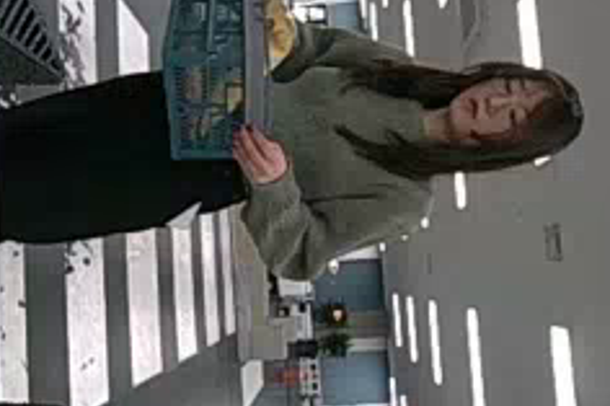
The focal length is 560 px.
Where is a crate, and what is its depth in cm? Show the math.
Location: (228, 94)
Edges: (163, 71), (264, 65)
Apparent size = √((264 - 163)² + (71 - 65)²) = 101 px
True size ≈ 16.9 cm
Distance = focal length · true size / apparent size = 560 · 16.9 / 101 = 93.7 cm
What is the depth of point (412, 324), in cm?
980.3
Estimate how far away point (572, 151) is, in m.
3.552
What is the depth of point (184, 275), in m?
4.360
